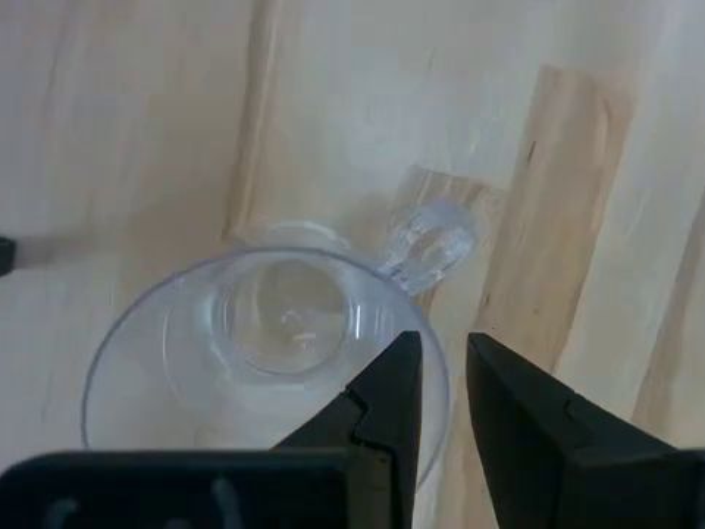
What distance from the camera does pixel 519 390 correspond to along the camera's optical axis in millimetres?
73

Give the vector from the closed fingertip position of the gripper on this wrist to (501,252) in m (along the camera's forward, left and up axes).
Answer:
(0.076, -0.037, 0.025)

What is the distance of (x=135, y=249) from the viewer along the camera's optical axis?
170 mm

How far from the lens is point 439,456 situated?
198mm

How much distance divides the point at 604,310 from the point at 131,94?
196 millimetres

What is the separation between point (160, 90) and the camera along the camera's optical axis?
16.1cm

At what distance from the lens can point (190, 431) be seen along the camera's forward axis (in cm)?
18.4

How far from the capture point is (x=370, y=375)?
81 mm

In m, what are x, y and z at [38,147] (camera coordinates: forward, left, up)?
(0.161, 0.098, 0.037)

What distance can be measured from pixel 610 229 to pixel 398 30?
11.4 cm

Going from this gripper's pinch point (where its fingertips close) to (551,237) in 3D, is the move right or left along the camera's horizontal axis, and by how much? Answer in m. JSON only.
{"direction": "right", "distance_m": 0.059}

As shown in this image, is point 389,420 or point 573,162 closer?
point 389,420

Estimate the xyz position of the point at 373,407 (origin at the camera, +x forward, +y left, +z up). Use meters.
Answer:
(0.068, -0.003, -0.021)

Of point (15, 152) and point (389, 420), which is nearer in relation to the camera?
point (389, 420)

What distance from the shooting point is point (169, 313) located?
17.5cm

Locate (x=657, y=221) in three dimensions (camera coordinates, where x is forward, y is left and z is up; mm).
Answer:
(188, -129, 18)

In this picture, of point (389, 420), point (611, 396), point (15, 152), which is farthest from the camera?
point (611, 396)

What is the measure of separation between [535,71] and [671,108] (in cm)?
6.2

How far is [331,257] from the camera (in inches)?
6.97

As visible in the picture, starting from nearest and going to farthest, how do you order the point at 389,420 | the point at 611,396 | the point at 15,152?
1. the point at 389,420
2. the point at 15,152
3. the point at 611,396

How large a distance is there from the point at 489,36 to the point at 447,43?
0.053 ft

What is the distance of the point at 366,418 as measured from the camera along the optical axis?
0.065 m

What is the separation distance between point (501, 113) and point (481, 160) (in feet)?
0.062

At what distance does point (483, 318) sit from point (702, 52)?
0.454 feet

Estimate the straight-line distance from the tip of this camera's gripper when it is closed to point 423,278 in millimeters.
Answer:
76

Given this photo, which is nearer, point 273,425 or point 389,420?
point 389,420

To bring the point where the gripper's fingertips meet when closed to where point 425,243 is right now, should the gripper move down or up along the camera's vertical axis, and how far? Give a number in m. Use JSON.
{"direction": "up", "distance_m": 0.028}
